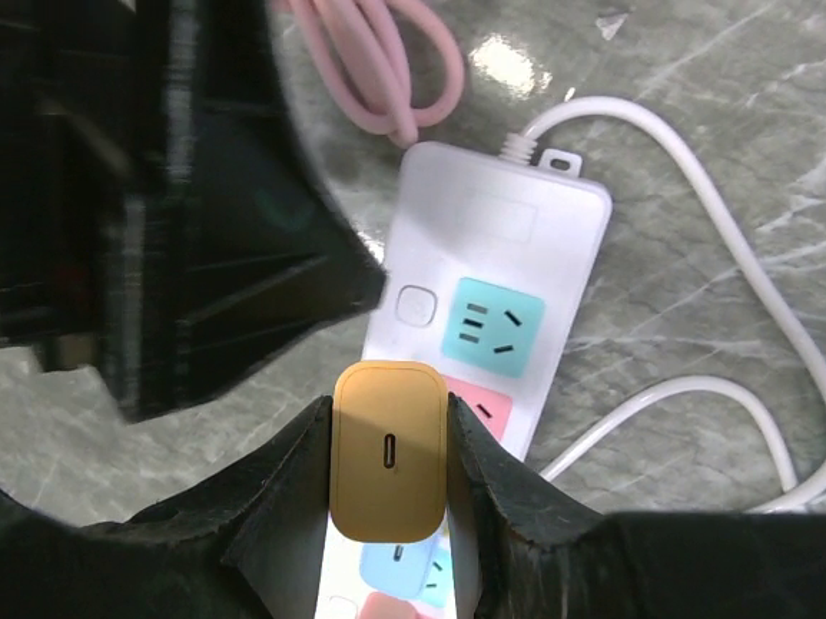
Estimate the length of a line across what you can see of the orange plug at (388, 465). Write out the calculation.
Actual size ≈ 4.3 cm
Opposite edges: (386, 542), (392, 361)
Apparent size = √((392 - 386)² + (542 - 361)²) = 181 px
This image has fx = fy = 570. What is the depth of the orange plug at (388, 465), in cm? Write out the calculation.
Depth = focal length · actual size / apparent size = 570 · 4.3 / 181 = 13.5 cm
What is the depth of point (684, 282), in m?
0.226
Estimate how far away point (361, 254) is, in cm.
15.4
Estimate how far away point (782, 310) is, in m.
0.214
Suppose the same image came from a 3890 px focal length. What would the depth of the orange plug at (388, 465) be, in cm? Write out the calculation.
Depth = focal length · actual size / apparent size = 3890 · 4.3 / 181 = 92.4 cm
